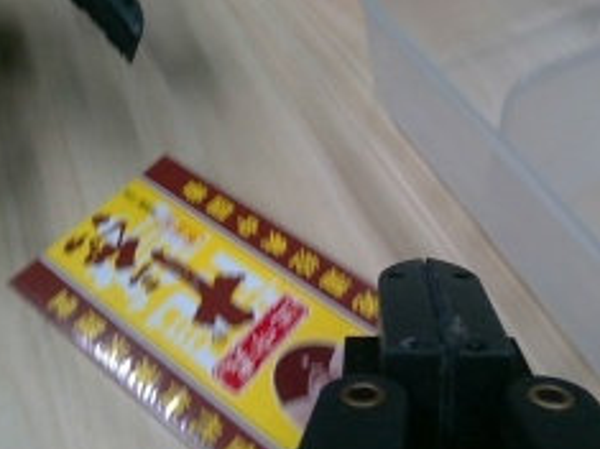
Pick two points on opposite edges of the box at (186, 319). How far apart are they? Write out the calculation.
True size: about 5.7 cm
Edge pixels: (130, 393), (264, 219)
Size in pixels = sqrt((264 - 130)^2 + (393 - 219)^2) = 220 px
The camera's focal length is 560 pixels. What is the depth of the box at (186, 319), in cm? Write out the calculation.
Distance = focal length * true size / size in pixels = 560 * 5.7 / 220 = 14.5 cm
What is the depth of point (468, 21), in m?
0.234
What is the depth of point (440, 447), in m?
0.076
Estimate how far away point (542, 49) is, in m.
0.229
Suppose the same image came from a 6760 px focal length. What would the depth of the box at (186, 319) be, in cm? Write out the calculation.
Distance = focal length * true size / size in pixels = 6760 * 5.7 / 220 = 175.1 cm
